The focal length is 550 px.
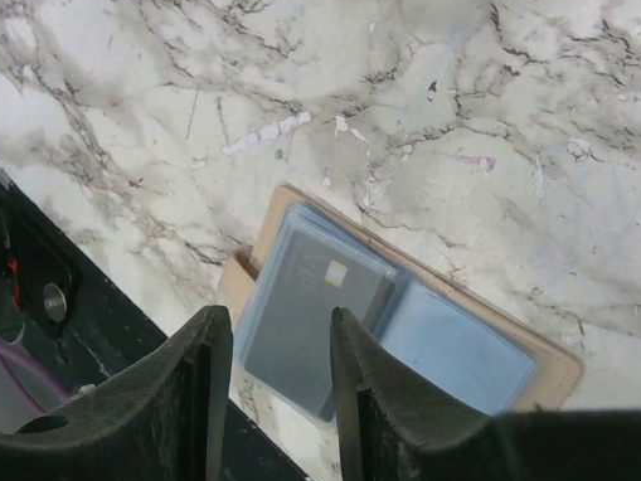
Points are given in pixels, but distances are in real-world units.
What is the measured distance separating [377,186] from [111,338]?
0.24 meters

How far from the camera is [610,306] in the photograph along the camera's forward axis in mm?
204

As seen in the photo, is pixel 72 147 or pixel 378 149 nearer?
pixel 378 149

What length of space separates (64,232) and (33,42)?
0.14 meters

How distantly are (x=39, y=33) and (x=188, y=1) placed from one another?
0.487 ft

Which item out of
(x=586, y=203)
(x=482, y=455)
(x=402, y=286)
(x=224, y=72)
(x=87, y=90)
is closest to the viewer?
(x=482, y=455)

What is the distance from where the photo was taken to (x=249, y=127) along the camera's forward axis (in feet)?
0.93

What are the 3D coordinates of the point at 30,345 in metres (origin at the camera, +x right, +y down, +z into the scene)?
(-0.242, 0.088, 0.443)

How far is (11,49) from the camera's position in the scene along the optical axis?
0.39 m

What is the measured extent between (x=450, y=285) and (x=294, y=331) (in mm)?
79

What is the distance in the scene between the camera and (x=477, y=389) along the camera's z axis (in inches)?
8.80

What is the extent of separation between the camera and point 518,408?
0.23 metres

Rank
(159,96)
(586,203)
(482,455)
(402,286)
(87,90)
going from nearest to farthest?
1. (482,455)
2. (586,203)
3. (402,286)
4. (159,96)
5. (87,90)

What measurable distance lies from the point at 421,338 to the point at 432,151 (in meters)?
0.08

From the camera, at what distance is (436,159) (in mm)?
232

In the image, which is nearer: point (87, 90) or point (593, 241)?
point (593, 241)

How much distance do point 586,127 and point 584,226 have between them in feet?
0.12

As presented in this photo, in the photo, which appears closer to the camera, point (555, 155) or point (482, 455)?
point (482, 455)

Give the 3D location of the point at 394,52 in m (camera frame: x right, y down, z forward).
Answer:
(0.031, -0.080, 0.234)

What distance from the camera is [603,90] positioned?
195 mm

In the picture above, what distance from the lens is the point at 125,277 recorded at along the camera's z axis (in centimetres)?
36.2

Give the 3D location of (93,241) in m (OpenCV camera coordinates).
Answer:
(-0.159, 0.001, 0.375)

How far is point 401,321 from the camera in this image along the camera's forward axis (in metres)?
0.24
